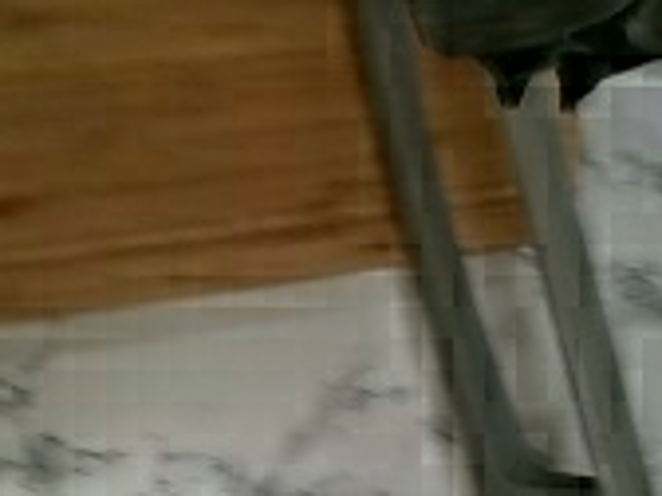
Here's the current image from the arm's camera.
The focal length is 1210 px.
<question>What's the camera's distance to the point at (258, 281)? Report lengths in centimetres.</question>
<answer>42.4 centimeters</answer>
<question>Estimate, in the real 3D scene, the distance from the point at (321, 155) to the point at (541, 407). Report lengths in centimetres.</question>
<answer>12.6 centimeters</answer>
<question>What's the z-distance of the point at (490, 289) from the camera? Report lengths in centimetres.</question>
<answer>46.0 centimeters</answer>
